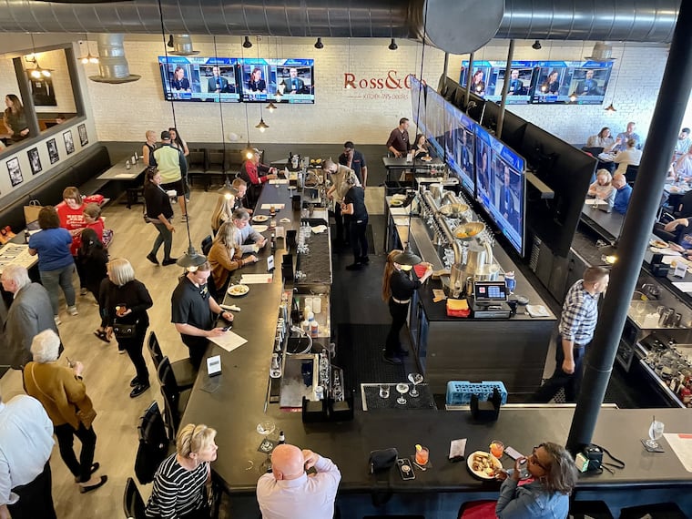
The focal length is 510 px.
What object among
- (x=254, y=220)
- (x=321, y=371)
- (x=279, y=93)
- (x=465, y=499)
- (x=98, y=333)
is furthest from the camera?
(x=279, y=93)

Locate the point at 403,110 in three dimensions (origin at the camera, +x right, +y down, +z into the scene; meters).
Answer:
(1.34, -3.46, 11.91)

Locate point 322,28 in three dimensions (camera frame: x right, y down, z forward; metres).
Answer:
(-0.25, -2.44, 5.43)

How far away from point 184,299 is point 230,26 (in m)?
2.95

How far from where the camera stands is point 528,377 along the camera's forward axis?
5547 mm

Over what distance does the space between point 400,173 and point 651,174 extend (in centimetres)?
892

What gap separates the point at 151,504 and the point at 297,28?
15.1ft

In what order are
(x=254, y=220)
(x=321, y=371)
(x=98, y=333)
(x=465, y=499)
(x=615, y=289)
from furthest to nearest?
(x=254, y=220) > (x=98, y=333) > (x=321, y=371) > (x=465, y=499) > (x=615, y=289)

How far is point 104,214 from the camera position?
10328mm

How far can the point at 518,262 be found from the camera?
8406 mm

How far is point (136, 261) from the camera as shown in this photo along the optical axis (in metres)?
8.34

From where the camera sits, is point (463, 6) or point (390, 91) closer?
point (463, 6)

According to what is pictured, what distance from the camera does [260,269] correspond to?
606 centimetres

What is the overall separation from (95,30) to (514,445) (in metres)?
5.83

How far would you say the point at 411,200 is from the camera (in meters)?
8.33

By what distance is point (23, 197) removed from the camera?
8.53m

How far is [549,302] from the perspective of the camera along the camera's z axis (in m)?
7.47

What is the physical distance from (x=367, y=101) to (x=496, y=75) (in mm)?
3009

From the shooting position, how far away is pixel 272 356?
4.44 m

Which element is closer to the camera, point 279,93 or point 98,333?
point 98,333

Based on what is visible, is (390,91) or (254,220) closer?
(254,220)

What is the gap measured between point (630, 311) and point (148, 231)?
7.96 m

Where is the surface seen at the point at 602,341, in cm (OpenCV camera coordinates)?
(143, 46, 286)
